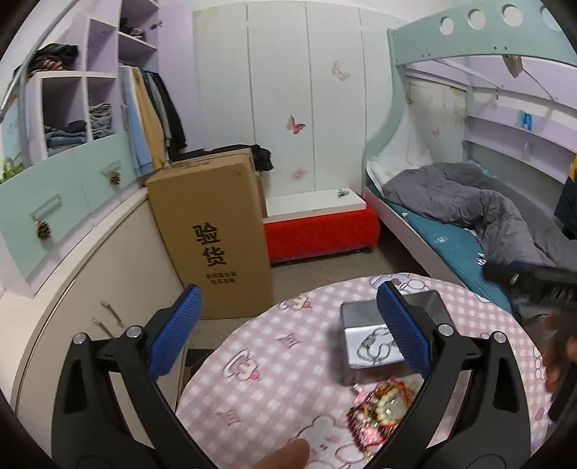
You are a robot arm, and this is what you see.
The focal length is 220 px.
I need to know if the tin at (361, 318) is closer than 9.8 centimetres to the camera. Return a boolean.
false
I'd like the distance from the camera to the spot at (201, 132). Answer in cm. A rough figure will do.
It's about 125 centimetres away.
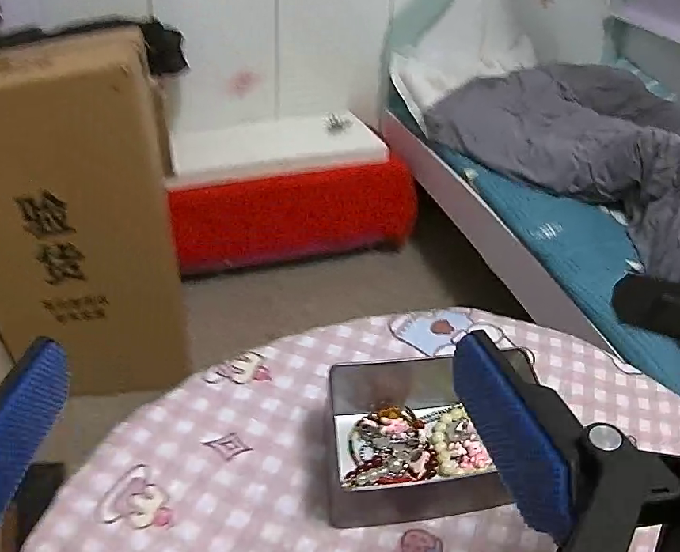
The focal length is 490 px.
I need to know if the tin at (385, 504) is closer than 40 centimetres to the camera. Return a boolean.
true
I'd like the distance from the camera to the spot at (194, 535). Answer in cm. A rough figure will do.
It's about 28 centimetres away.
